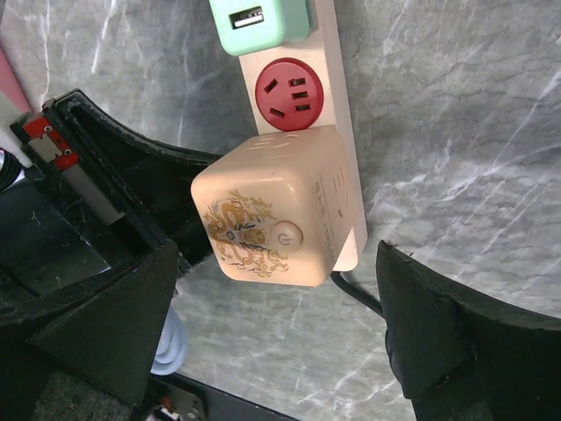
is the cream plastic power strip at x=344, y=123 behind the tan cube-shaped plug at x=276, y=207 depth-wise
(a) No
(b) Yes
-> b
What's the distance from my viewpoint to the free red round socket at x=286, y=92?
(a) 0.172m
(b) 0.298m
(c) 0.515m
(d) 0.099m
-> a
Find the depth of the mint-green charger block at x=260, y=23.
(a) 0.219m
(b) 0.415m
(c) 0.115m
(d) 0.061m
-> c
